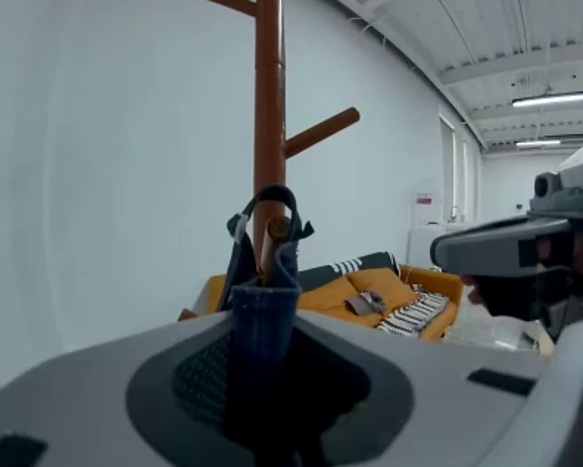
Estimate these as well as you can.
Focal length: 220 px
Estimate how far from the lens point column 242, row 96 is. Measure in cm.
~95.5 cm
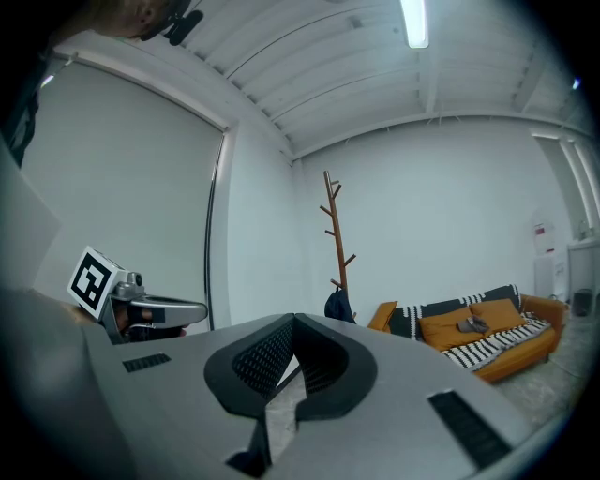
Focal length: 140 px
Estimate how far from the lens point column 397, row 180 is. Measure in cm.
~125.9 cm
